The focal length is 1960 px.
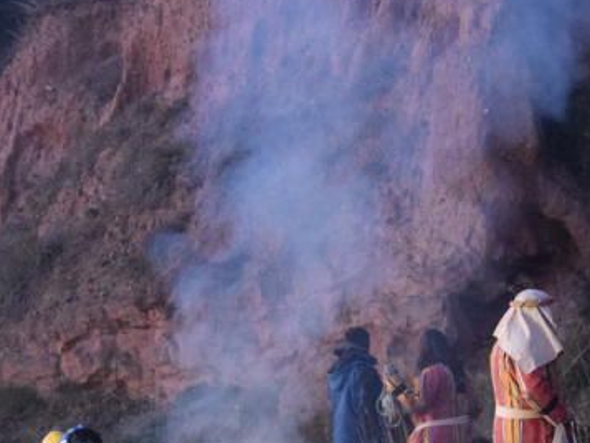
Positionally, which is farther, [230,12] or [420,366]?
[230,12]

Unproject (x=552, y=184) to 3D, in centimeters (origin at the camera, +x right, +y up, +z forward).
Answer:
(248, 36, 1892)

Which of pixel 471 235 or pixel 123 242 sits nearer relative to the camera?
pixel 471 235

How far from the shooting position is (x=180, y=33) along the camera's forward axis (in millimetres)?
24176

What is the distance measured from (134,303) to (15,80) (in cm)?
684

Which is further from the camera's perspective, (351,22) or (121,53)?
(121,53)

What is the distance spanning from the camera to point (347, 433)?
1472 centimetres

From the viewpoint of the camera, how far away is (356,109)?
20.6 metres

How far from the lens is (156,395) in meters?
21.0

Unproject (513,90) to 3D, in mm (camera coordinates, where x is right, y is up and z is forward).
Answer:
(2122, 1274, 19183)

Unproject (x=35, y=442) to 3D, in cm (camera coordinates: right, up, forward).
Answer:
(-284, -241, 2145)

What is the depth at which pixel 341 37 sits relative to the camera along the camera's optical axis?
70.1 feet

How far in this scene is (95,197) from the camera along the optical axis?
23768mm

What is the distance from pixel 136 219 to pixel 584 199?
580 cm

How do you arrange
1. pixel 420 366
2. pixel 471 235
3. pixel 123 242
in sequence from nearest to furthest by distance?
pixel 420 366 → pixel 471 235 → pixel 123 242

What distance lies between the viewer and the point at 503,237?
1864cm

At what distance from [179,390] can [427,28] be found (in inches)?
181

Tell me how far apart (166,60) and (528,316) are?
43.0 feet

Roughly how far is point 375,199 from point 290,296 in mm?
1314

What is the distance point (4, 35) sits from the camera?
3304 centimetres

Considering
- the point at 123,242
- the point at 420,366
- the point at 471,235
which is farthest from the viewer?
the point at 123,242

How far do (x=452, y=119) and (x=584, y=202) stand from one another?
1.57 metres

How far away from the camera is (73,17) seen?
87.9 feet
